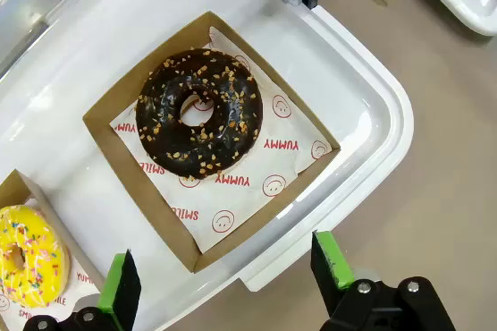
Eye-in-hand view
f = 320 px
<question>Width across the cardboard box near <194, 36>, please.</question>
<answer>It measures about 136mm.</answer>
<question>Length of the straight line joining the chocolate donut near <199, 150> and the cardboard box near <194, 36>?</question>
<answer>Best guess: 91mm.</answer>
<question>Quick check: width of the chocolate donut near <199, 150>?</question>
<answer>About 90mm across.</answer>
